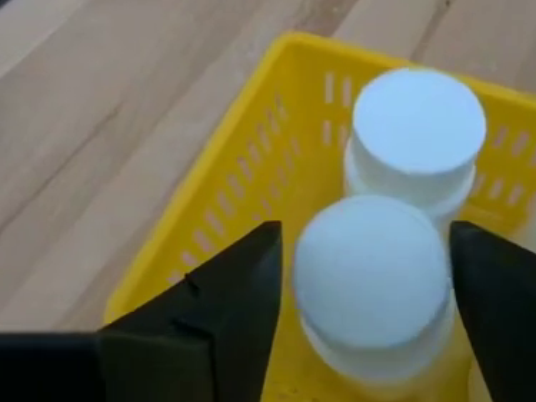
jaw tips to the yellow basket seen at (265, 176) forward along the tool axis (meters) ... 0.06
the yellow basket horizontal side vs hand ... left
fingertip distance (the round white cap seen at (372, 273)) (meters) ... 0.01
